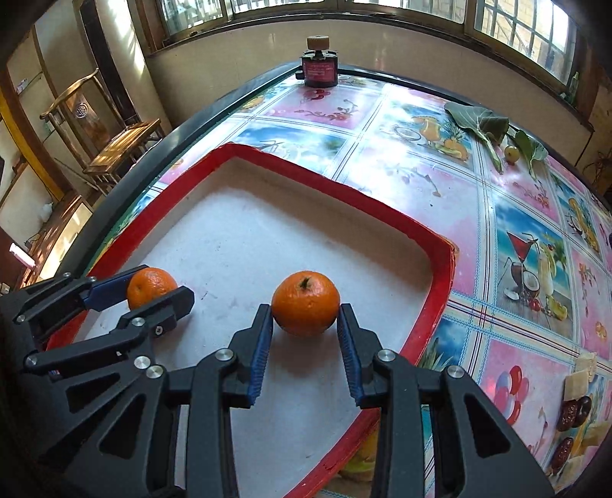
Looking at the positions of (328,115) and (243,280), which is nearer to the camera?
(243,280)

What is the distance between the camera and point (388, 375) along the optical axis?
68 mm

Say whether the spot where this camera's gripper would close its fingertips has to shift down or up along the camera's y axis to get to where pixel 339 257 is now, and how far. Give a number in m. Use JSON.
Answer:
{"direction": "up", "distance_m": 0.034}

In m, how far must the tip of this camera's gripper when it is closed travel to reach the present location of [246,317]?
0.03

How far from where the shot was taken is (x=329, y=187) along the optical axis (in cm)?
14.8

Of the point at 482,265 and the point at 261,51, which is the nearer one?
the point at 482,265

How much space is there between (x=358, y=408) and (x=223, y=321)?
3.58 inches

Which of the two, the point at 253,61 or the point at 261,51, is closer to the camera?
the point at 261,51

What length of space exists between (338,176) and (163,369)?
18.0 centimetres

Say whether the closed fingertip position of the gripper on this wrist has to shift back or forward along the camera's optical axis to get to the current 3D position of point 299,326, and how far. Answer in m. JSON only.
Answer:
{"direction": "back", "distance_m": 0.028}

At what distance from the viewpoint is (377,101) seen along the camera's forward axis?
0.26m

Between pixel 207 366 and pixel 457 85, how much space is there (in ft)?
3.79

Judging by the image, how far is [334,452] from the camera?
0.08m

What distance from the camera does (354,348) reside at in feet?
0.27

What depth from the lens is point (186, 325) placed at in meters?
0.13

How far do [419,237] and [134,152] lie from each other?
4.143 ft

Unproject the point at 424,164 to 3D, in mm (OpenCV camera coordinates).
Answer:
(115, -84, 192)

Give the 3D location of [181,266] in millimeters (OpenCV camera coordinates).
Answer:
(-87, 10, 152)

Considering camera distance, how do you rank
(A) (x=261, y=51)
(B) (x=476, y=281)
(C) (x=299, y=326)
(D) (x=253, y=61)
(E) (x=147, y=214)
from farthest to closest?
(D) (x=253, y=61) > (A) (x=261, y=51) > (E) (x=147, y=214) > (B) (x=476, y=281) > (C) (x=299, y=326)

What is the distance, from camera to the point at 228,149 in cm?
18.0

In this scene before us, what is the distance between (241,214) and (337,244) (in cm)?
7.5

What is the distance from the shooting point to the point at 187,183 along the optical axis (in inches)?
6.69

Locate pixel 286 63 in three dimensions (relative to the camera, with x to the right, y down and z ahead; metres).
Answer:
(-0.034, -0.394, 0.375)

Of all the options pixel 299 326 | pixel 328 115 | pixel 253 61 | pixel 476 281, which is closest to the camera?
pixel 299 326

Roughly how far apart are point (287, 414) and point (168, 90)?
6.119ft

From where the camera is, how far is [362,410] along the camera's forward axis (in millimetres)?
96

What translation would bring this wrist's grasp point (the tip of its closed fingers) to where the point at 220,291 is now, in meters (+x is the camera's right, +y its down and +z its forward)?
(-0.053, -0.012, 0.010)
